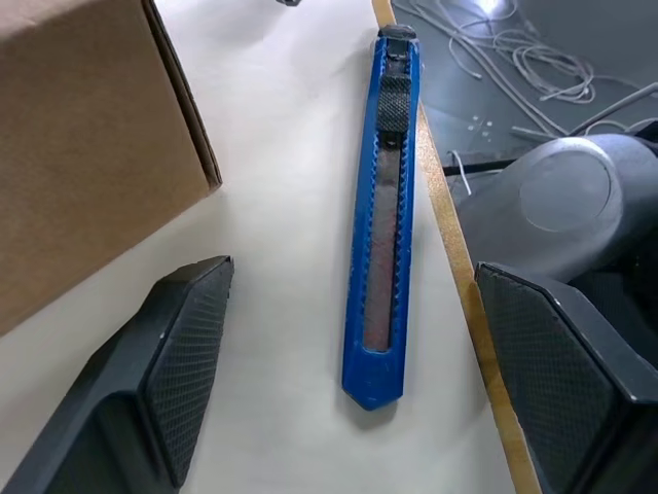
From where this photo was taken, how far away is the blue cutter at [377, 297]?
~4 inches
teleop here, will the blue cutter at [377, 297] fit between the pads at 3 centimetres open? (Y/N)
Y
